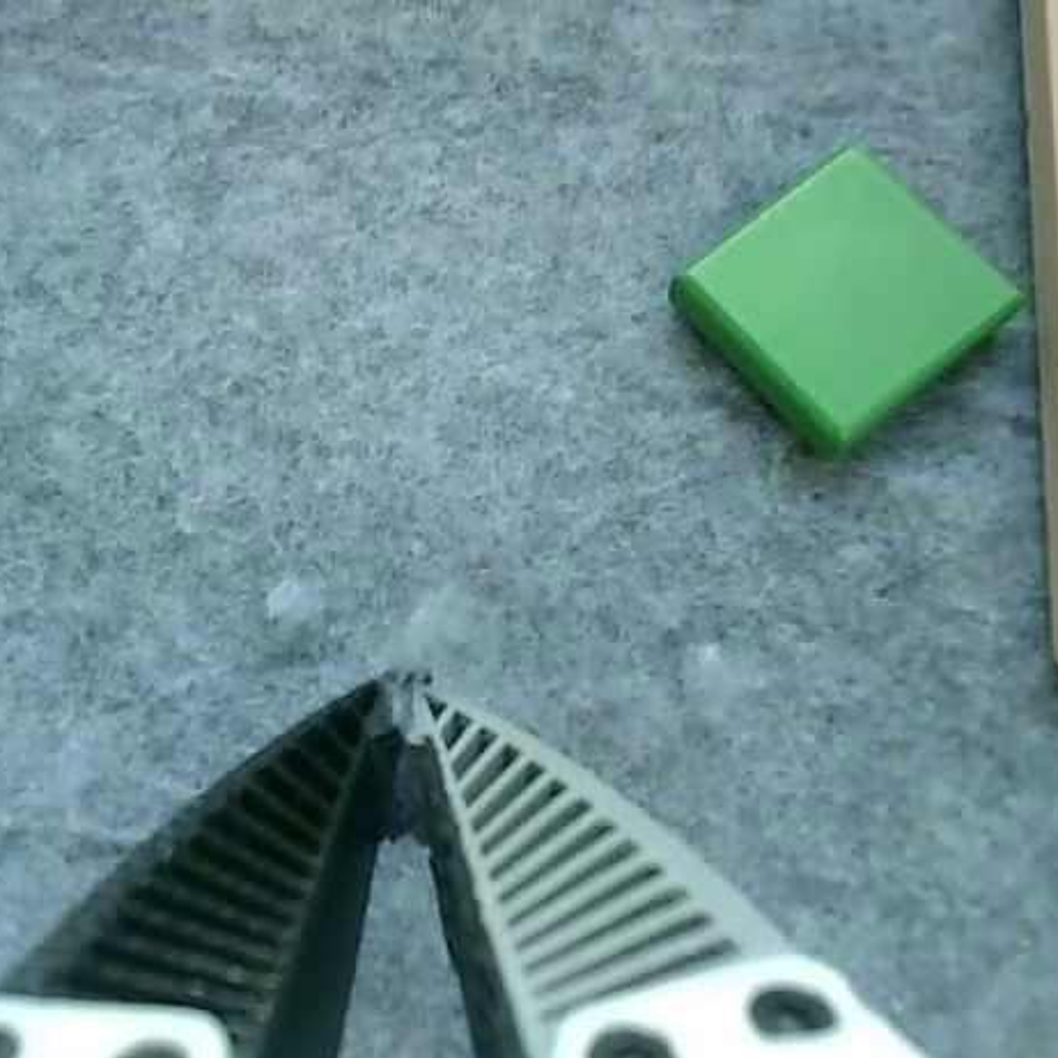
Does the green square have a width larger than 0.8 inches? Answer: Yes.
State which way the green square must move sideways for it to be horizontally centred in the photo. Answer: Left.
